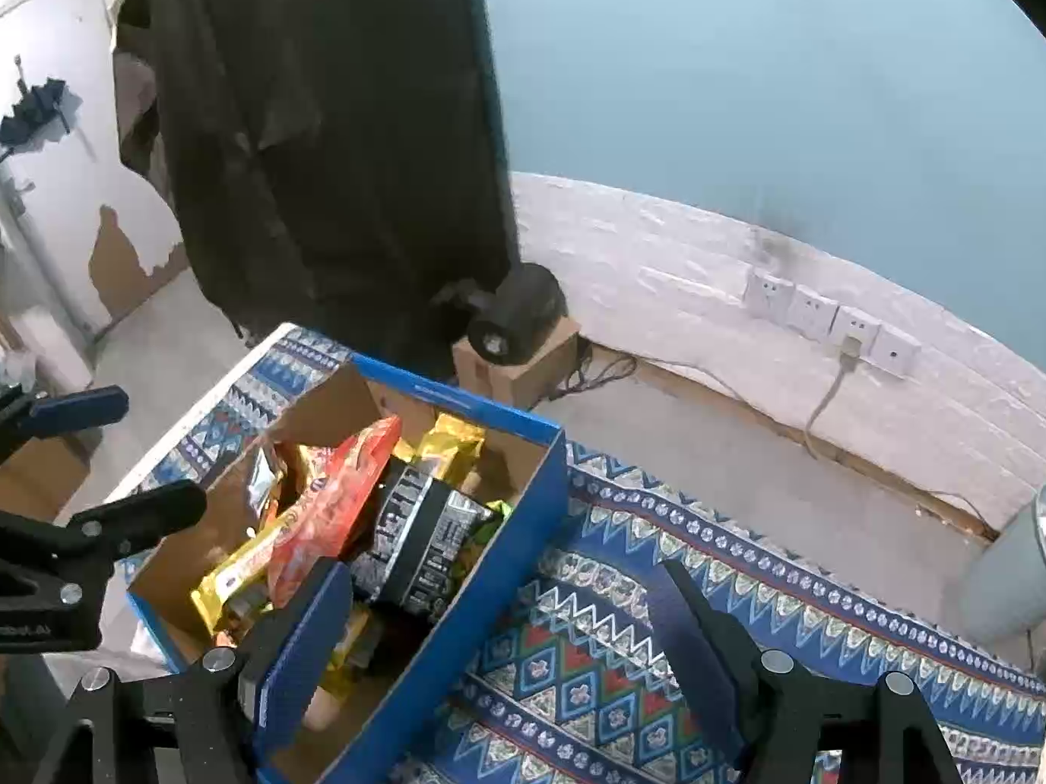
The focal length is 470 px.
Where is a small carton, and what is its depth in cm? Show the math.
Position in the image: (538, 378)
Edge pixels: (458, 380), (578, 356)
Size in the image = √((578 - 458)² + (380 - 356)²) = 122 px
True size ≈ 27.0 cm
Distance = focal length × true size / size in the image = 470 × 27.0 / 122 = 104.0 cm
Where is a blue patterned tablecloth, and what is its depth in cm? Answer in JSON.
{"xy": [635, 714], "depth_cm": 29.3}
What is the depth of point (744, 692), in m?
0.063
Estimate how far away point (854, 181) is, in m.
0.464
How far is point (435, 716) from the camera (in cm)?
30.2
